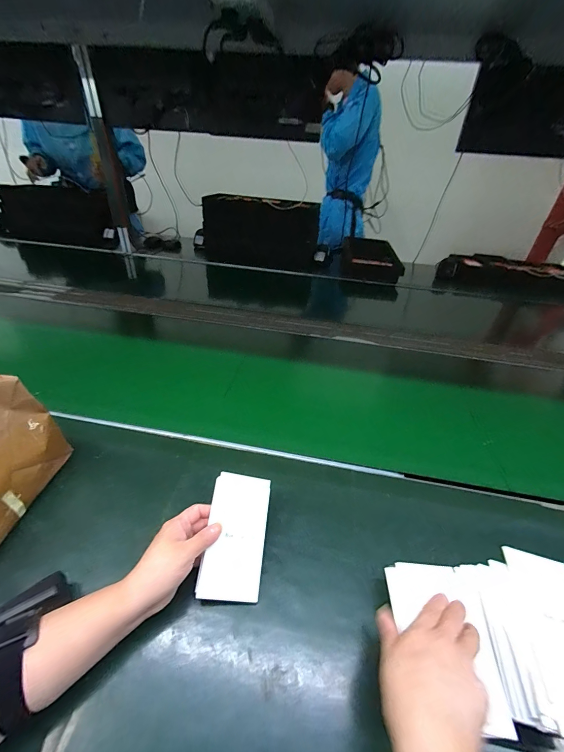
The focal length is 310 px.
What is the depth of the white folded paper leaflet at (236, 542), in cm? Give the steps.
Opposite edges: (240, 474), (225, 602)
True size ~ 15.3 cm
Apparent size = sqrt((240 - 225)**2 + (602 - 474)**2) = 129 px
Depth = focal length * true size / apparent size = 310 * 15.3 / 129 = 36.8 cm
